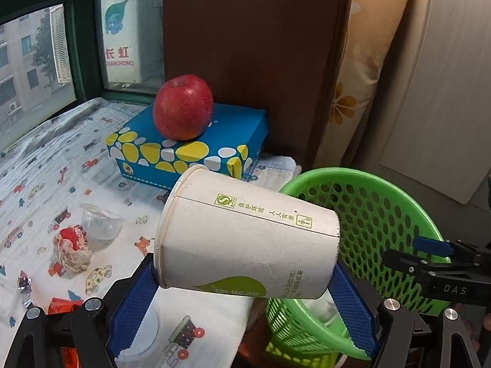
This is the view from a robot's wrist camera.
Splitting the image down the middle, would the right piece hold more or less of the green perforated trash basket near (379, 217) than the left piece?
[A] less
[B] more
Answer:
B
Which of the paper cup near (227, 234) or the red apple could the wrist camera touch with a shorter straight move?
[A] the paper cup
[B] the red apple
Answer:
A
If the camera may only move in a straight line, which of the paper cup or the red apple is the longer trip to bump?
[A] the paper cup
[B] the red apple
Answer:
B
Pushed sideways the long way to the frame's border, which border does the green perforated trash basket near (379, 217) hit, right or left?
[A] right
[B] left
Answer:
B
